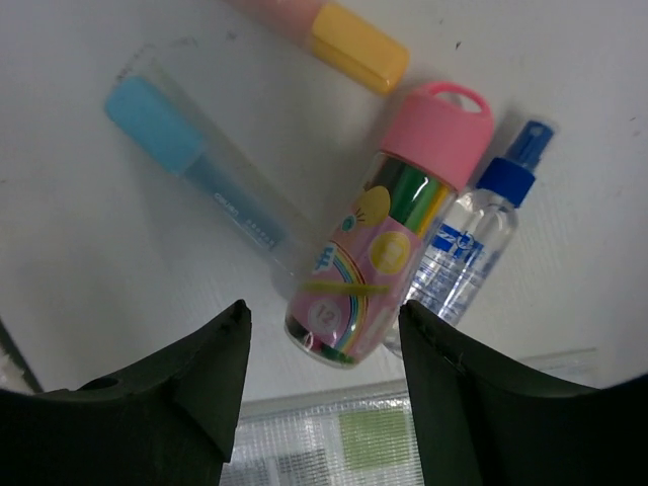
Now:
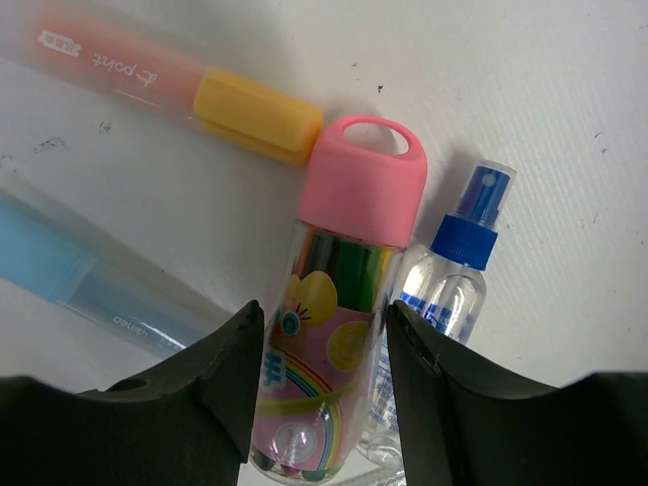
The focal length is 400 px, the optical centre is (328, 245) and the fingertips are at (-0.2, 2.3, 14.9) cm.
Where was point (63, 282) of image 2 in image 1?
[181, 156]
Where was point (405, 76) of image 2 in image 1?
[480, 39]
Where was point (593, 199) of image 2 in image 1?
[620, 175]
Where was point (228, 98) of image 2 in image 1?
[340, 25]
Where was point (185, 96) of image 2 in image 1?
[307, 18]
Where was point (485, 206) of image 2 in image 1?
[530, 152]
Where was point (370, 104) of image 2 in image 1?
[447, 56]
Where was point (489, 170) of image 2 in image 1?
[538, 124]
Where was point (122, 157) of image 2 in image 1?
[240, 62]
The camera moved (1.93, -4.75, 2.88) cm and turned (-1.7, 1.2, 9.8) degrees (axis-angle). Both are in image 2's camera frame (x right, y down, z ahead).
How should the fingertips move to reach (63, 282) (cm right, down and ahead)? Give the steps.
In image 1: (181, 156)
Lens distortion: small
With the camera's turn undone = (181, 156) rotated by (1.7, -1.2, -9.8) degrees = (156, 170)
Disparity in y = 170 - 282 = -112 px
Pixels from centre = 170 - 245 = -75 px
Depth = (focal length * move down - pixels from centre * move ahead) / disparity = (400 * (-4.75) - (-75) * 2.88) / (-112) = (-1900 - (-216)) / (-112) = -1684 / (-112) = 15.0 cm
Right of the camera ≈ -10.1 cm
Down from the camera ≈ 1.4 cm
Offset = (right, down, depth) - fingertips = (-10.1, 1.4, 15.0) - (-0.2, 2.3, 14.9) = (-9.9, -0.9, 0.1) cm
Between the fingers? no
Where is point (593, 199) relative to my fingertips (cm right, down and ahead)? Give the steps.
In image 1: (620, 175)
Lens distortion: small
With the camera's turn undone = (620, 175) rotated by (1.7, -1.2, -9.8) degrees = (593, 116)
Disparity in y = 116 - 199 = -83 px
Pixels from centre = 116 - 245 = -129 px
Depth = (focal length * move down - pixels from centre * move ahead) / disparity = (400 * (-4.75) - (-129) * 2.88) / (-83) = (-1900 - (-371.52)) / (-83) = -1528.48 / (-83) = 18.4 cm
Right of the camera ≈ 12.4 cm
Down from the camera ≈ -2.1 cm
Offset = (right, down, depth) - fingertips = (12.4, -2.1, 18.4) - (-0.2, 2.3, 14.9) = (12.6, -4.4, 3.5) cm
Between the fingers? no
